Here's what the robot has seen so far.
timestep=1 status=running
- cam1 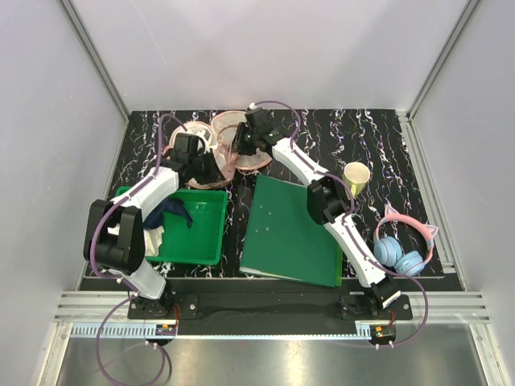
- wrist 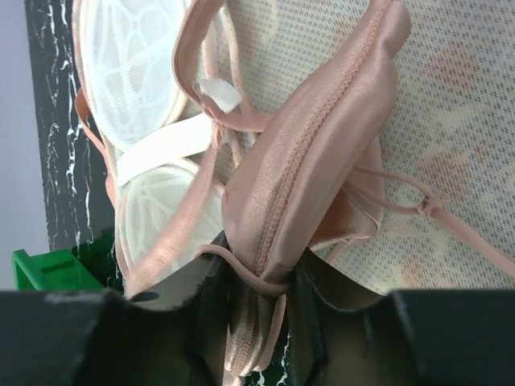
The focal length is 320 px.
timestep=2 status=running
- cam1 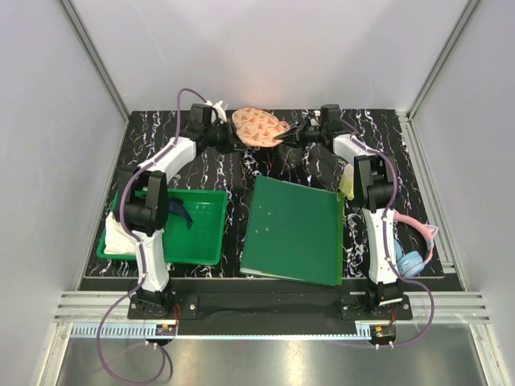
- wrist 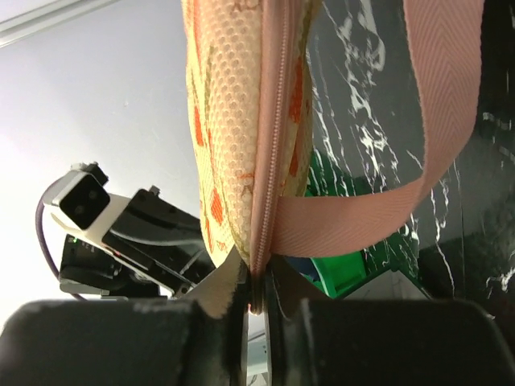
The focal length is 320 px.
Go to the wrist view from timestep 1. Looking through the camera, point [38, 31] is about 38 centimeters away.
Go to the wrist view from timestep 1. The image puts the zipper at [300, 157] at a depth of 10 centimeters.
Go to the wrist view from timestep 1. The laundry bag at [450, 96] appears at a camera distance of 13 centimeters.
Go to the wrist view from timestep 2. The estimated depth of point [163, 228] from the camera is 28 centimeters.
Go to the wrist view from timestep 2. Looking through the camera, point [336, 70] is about 25 centimeters away.
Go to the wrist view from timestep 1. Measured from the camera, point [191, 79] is 17 centimeters away.
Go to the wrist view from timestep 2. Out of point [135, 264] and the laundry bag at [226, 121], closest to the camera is the laundry bag at [226, 121].
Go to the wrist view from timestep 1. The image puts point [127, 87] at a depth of 26 centimeters.
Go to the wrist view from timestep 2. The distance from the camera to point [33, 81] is 63 centimeters.
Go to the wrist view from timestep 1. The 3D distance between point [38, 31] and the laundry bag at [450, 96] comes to 46 centimeters.
